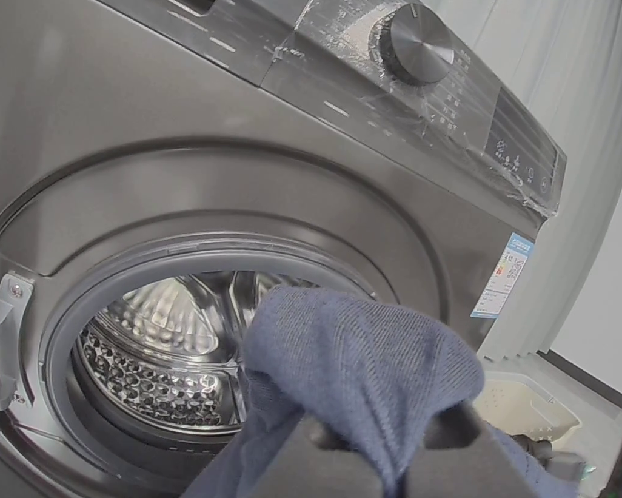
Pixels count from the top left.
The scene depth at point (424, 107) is 200 mm.
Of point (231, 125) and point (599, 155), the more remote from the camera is point (599, 155).
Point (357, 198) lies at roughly 234 mm from the camera.
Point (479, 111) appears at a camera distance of 224 mm.
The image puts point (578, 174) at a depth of 1221 mm.
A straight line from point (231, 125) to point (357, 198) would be 106 mm long.
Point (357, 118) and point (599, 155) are 1949 mm apart.
